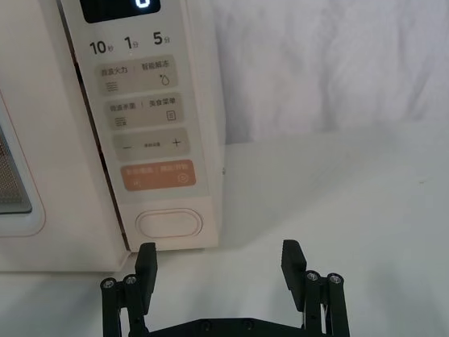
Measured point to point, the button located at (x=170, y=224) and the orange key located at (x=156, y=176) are 4.6 cm apart.
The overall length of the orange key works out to 5.8 cm.
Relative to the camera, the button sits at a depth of 26.7 cm.
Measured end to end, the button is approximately 5.6 cm.
